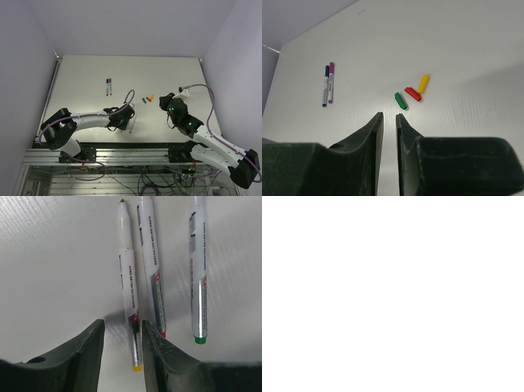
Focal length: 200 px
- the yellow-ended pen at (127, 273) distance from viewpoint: 13.6 cm.
